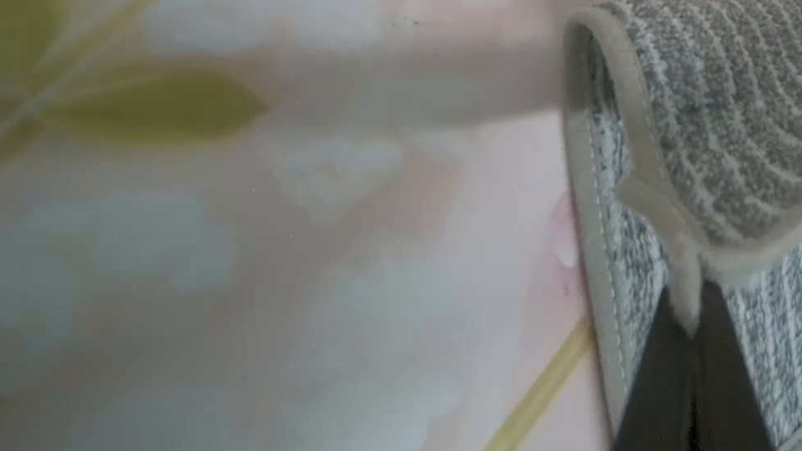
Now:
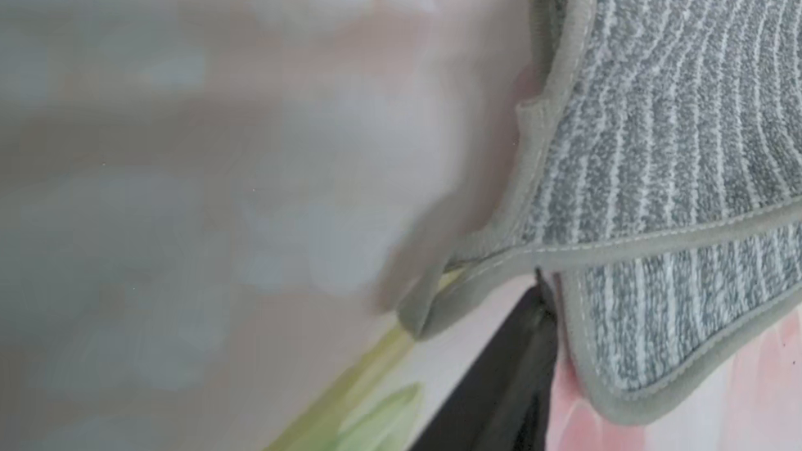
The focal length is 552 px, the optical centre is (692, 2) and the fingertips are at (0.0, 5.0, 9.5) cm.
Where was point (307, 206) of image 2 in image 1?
[347, 387]
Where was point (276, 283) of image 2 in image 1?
out of view
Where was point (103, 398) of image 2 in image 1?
out of view
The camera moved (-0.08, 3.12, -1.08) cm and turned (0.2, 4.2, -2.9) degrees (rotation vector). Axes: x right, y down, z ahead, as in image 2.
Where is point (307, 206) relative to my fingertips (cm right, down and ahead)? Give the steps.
In image 1: (347, 387)
Lens distortion: small
Corrected for the turn = (347, 387) rotated by (-0.2, -4.2, 2.9) degrees = (266, 390)
Parallax in y = 390 − 206 = 184 px
Pixels from centre = 390 − 2 = 388 px
Depth = (focal length × move down − pixels from centre × move ahead) ÷ parallax = (552 × 3.12 − 388 × (-1.08)) ÷ 184 = (1722.24 − (-419.04)) ÷ 184 = 2141.28 ÷ 184 = 11.6 cm
Right of the camera ≈ -8.1 cm
Down from the camera ≈ 4.0 cm
Offset = (right, down, depth) − fingertips = (-8.1, 4.0, 11.6) − (0.0, 5.0, 9.5) = (-8.1, -1.0, 2.1) cm
Would closing now pinch that exact spot? no
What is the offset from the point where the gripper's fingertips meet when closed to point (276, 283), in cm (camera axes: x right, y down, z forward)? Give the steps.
In image 1: out of view, so can't triangulate
Depth by eye ≈ 11.5 cm
Right of the camera ≈ -8.7 cm
Down from the camera ≈ 5.5 cm
Offset = (right, down, depth) − fingertips = (-8.7, 5.5, 11.5) − (0.0, 5.0, 9.5) = (-8.7, 0.5, 2.0) cm
Would closing now pinch that exact spot? no
